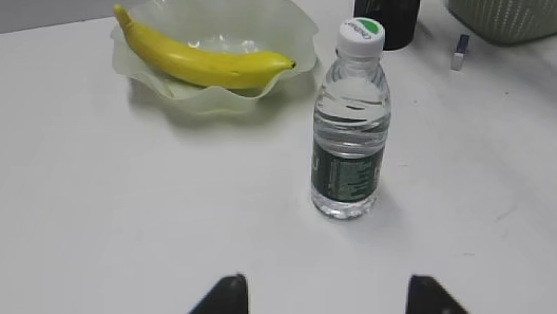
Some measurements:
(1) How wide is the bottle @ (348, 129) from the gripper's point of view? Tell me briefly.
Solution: Width-wise, the bottle @ (348, 129) comes in at 5.7 centimeters.
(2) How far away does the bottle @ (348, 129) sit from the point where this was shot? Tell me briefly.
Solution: The scene depth at the bottle @ (348, 129) is 37.8 centimeters.
